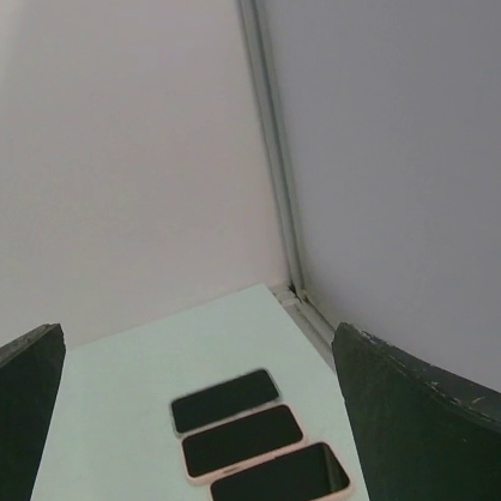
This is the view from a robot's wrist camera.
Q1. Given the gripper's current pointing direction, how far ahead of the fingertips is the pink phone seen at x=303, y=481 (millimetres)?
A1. Projected onto the approach axis, the distance from the fingertips to the pink phone seen at x=303, y=481 comes to 70 mm.

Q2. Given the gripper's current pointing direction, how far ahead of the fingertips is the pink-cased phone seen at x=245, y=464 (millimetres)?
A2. Projected onto the approach axis, the distance from the fingertips to the pink-cased phone seen at x=245, y=464 comes to 96 mm.

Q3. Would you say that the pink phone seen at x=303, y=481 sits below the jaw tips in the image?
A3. Yes.

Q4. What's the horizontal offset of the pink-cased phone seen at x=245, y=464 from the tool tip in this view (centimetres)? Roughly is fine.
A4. The left/right gap between the gripper fingers and the pink-cased phone seen at x=245, y=464 measures 5 cm right.

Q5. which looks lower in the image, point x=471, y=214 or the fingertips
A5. The fingertips are lower in the image.

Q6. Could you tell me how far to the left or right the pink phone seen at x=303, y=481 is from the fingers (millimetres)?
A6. The side offset from the fingertips to the pink phone seen at x=303, y=481 works out to 113 mm right.

